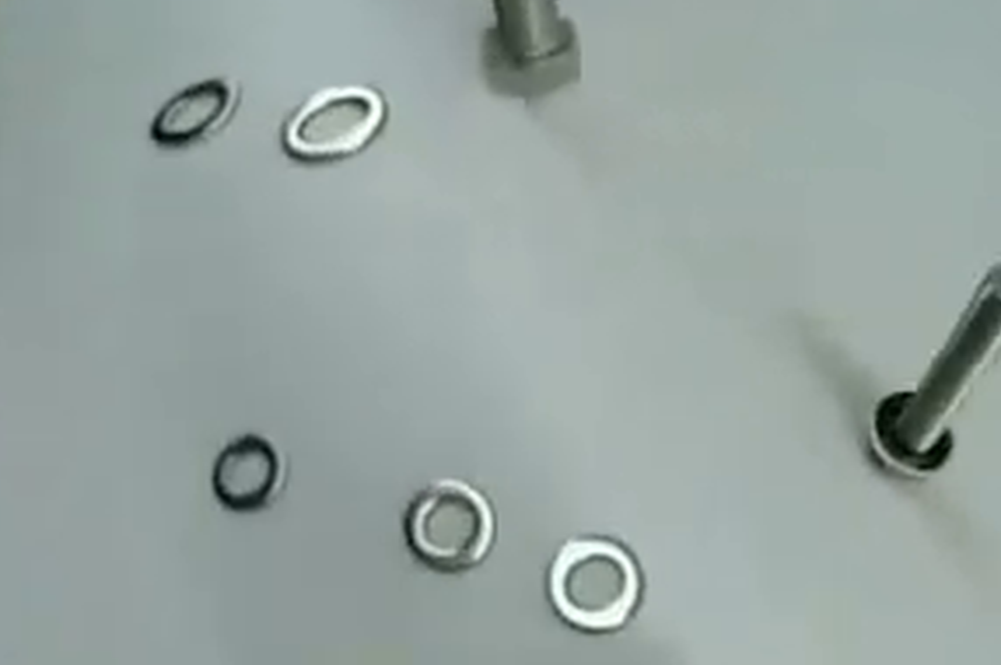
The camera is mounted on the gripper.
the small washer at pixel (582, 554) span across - 18 millimetres
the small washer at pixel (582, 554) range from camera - 147 millimetres
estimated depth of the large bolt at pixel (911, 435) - 141 millimetres
